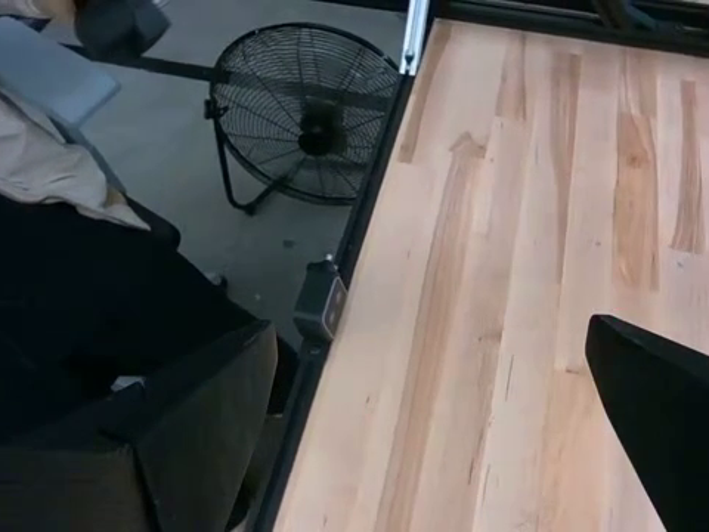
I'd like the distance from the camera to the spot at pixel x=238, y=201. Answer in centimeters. 153.1 cm
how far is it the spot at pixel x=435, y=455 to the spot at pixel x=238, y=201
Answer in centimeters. 128.5 cm
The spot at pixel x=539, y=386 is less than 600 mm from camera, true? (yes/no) yes
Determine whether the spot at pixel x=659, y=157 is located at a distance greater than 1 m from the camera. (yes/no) no
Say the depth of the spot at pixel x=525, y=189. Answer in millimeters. 470 mm
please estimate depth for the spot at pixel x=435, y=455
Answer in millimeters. 366 mm
